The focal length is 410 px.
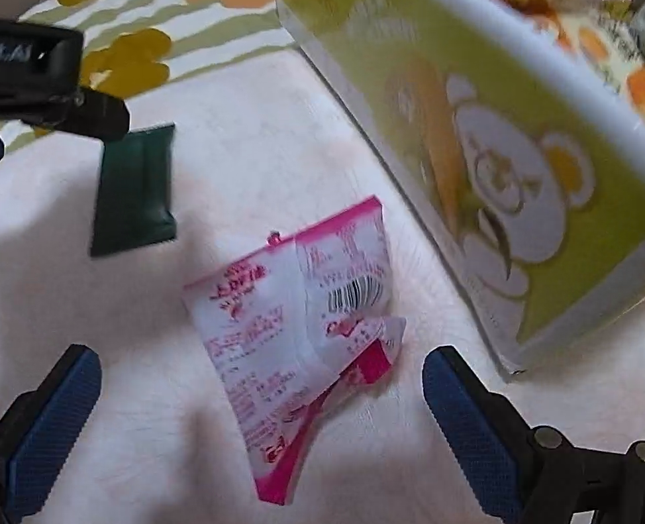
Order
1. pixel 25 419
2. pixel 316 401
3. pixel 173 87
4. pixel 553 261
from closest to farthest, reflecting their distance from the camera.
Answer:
pixel 25 419
pixel 553 261
pixel 316 401
pixel 173 87

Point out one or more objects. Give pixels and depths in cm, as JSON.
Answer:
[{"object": "open green box", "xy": [556, 209], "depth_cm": 10.4}, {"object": "pale pink cloth", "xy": [140, 448], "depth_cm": 15.7}]

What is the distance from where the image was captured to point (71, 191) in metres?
0.229

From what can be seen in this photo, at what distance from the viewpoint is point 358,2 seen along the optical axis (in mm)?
150

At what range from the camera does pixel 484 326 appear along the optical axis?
17.5 cm

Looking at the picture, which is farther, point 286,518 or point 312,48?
point 312,48

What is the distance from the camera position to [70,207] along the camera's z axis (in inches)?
8.77

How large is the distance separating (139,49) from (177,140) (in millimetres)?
534

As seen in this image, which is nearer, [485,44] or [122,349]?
[485,44]

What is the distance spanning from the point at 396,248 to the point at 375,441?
0.093 meters

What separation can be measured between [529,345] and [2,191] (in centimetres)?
34.6

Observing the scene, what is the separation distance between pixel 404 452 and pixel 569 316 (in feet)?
0.281

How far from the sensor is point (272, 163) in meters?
0.231

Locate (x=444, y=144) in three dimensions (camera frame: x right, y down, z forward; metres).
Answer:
(0.048, -0.044, 0.148)

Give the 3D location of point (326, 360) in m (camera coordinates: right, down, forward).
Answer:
(0.002, 0.030, 0.123)

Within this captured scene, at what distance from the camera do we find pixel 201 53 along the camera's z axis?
1.970ft

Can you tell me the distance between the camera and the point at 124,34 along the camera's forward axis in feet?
2.119

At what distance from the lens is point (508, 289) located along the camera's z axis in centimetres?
14.6
